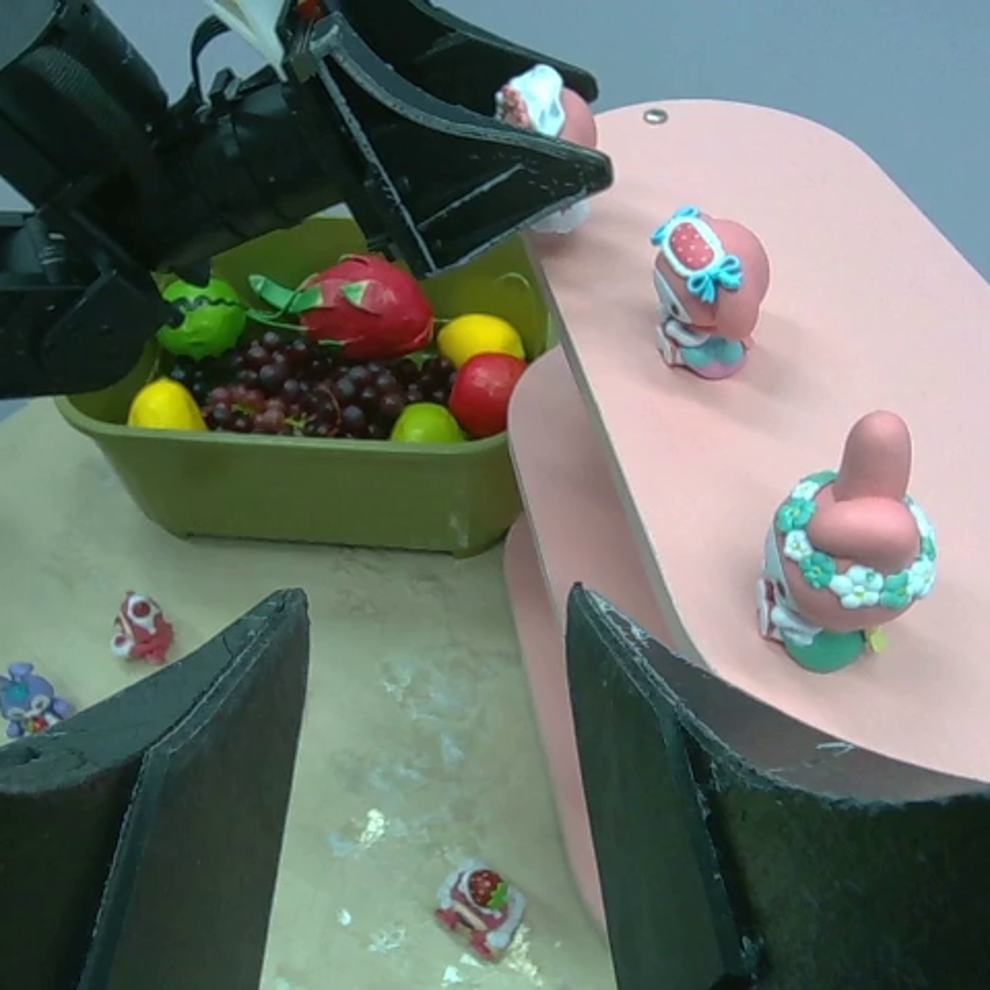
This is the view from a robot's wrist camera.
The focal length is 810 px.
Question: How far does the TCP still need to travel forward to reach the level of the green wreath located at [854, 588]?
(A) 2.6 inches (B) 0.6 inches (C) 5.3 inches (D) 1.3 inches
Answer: D

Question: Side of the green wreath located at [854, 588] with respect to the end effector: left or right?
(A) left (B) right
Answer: B

